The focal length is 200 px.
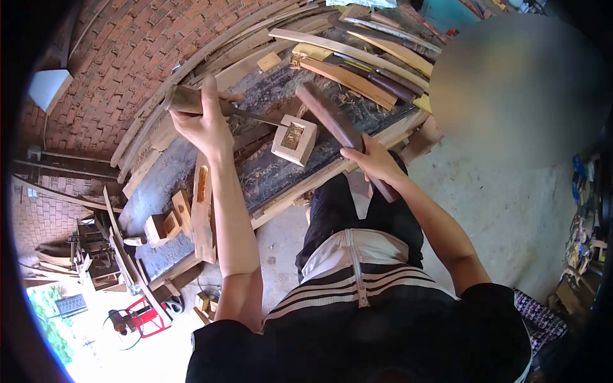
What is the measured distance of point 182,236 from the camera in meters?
0.560

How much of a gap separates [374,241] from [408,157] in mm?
826

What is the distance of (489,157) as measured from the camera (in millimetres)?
961

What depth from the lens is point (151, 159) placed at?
0.875 m

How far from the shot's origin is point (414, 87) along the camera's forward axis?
40.7cm

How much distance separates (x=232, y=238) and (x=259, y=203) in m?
0.245

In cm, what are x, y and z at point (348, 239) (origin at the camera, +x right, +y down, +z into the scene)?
(7.8, 10.0, 40.8)

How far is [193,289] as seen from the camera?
50.83 inches

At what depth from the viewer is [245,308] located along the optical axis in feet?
0.776

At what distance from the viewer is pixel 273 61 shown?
50.3 centimetres

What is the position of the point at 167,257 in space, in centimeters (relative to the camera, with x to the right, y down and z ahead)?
(-56.3, 25.0, 57.6)

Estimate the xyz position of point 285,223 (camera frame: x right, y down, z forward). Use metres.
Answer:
(-0.162, 0.184, 1.181)

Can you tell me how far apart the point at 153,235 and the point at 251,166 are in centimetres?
46.2

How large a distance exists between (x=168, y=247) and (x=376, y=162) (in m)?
0.752

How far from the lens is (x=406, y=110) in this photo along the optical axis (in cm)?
45.2

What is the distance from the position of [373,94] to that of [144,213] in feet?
3.101

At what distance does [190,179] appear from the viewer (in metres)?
0.591
